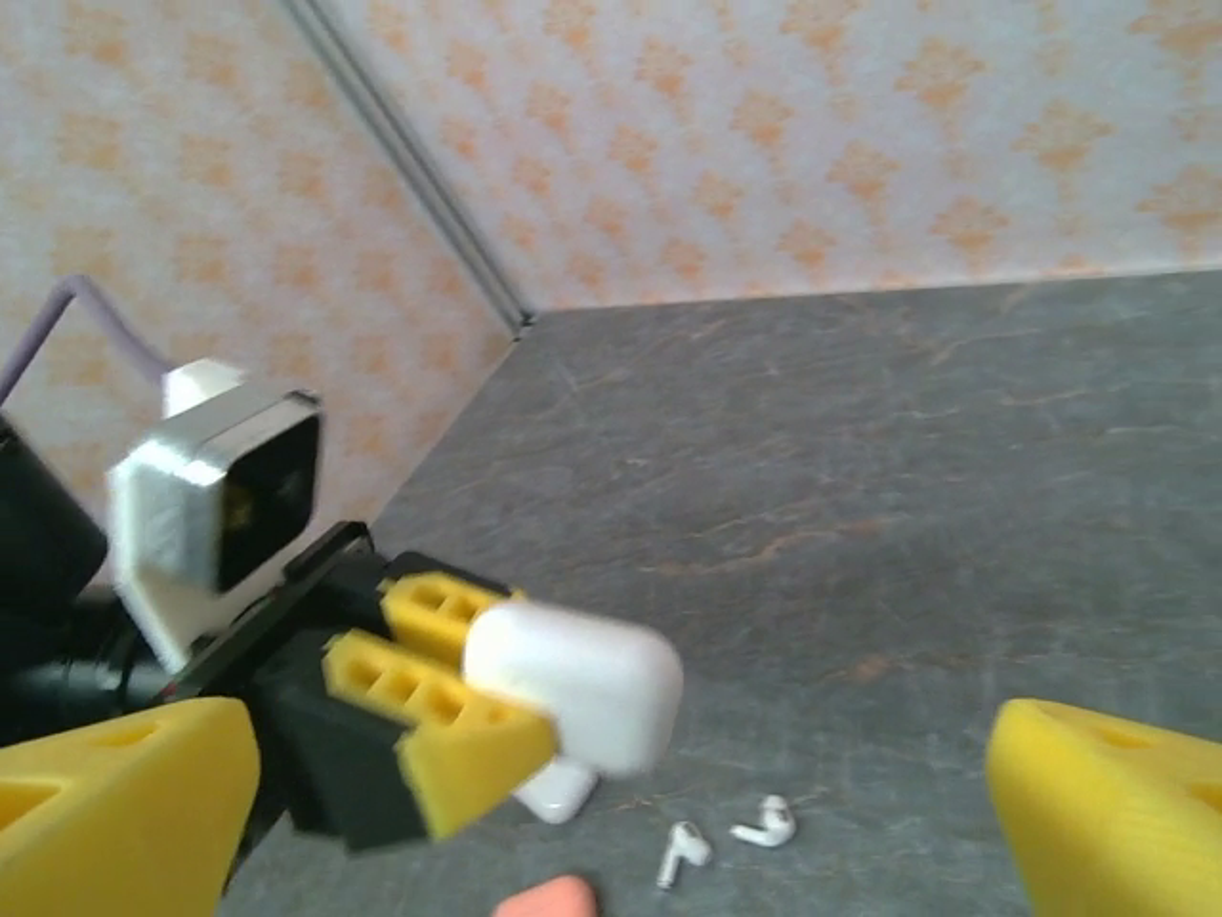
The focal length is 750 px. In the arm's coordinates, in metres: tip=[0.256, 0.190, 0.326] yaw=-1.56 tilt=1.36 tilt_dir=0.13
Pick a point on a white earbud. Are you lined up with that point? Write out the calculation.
White earbud: pixel (778, 826)
Spot straight below the gripper: below the image
Gap right in the image ≈ -0.065 m
Gap up in the image ≈ 0.117 m
Image right, in the arm's axes = (cos(yaw), sin(yaw)) = (cos(-1.56), sin(-1.56)) = (0.011, -1.000)
Image up, in the arm's axes = (-sin(yaw), cos(yaw)) = (1.000, 0.011)
Move = gap right × image right + gap up × image up = -0.065 × (0.011, -1.000) + 0.117 × (1.000, 0.011) = (0.116, 0.066) m
Target = tip + move = (0.256, 0.190) + (0.116, 0.066) = (0.372, 0.256) m
Length of the move = √(0.116² + 0.066²) = 0.133 m
Lined up (within 0.02 m)? 0.133 ≥ 0.02, so no
